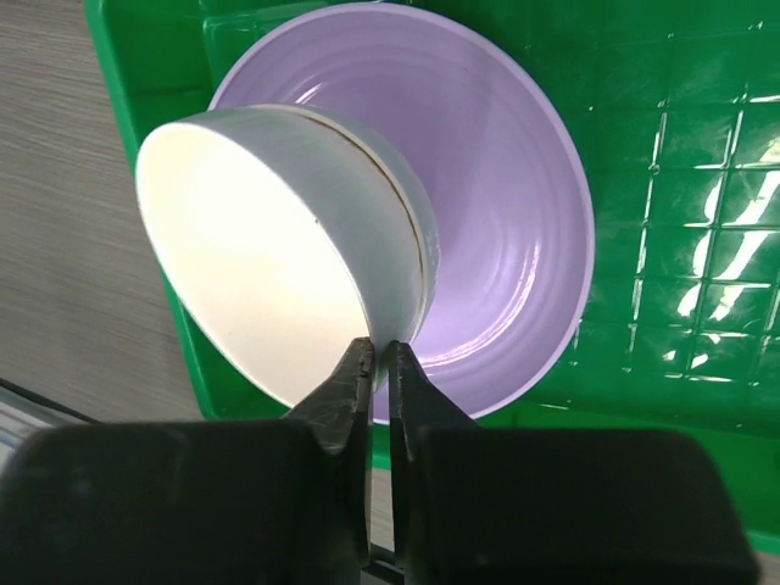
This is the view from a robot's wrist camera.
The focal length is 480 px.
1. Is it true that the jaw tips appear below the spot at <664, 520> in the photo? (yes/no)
No.
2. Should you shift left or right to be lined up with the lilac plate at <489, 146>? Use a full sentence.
Relative to the gripper, the lilac plate at <489, 146> is on the right.
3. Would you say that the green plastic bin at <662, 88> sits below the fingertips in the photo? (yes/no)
No.
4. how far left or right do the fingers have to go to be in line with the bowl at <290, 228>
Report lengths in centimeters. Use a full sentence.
The left/right displacement of the bowl at <290, 228> relative to the tool tip is 3.7 cm left.
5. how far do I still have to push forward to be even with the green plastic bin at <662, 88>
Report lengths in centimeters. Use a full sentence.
Moving straight along its axis, the tool tip reaches the level of the green plastic bin at <662, 88> after 10.7 cm.
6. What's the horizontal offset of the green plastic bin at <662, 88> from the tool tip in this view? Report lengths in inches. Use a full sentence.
The lateral shift required before the jaws line up with the green plastic bin at <662, 88> is 4.5 in right.
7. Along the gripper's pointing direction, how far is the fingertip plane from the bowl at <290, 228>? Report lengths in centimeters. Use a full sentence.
The axial distance from the jaws to the bowl at <290, 228> is 5.8 cm.
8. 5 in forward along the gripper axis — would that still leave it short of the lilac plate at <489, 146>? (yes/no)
No.
